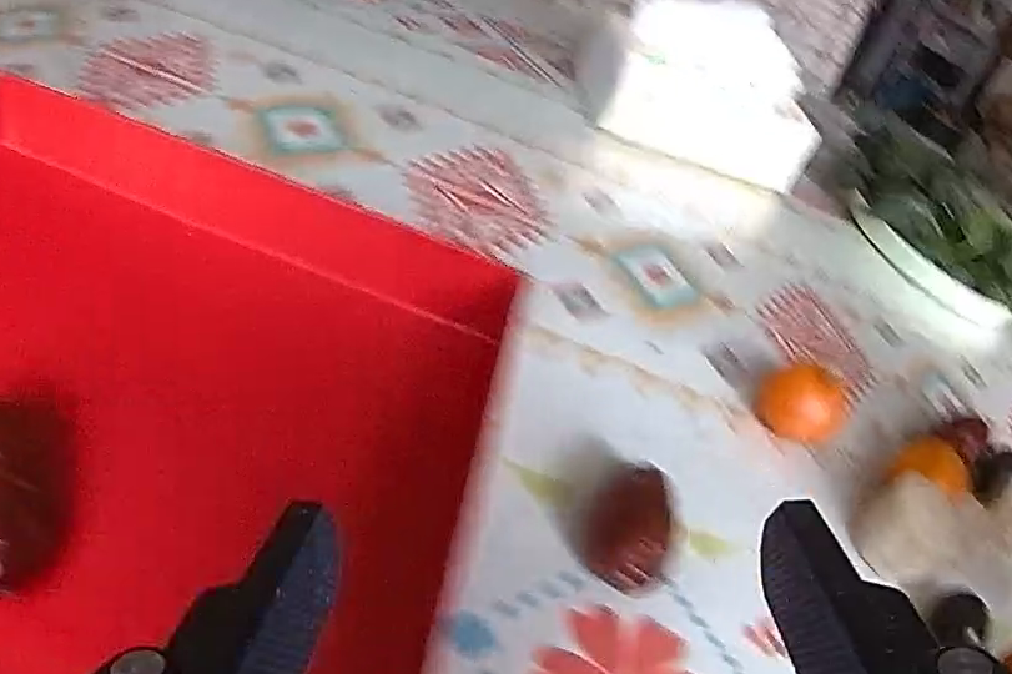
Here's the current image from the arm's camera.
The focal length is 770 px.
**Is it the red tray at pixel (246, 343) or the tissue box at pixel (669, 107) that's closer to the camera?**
Should be the red tray.

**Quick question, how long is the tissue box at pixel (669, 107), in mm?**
That's around 165 mm.

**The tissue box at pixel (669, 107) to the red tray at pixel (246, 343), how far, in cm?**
30.0 cm or so.

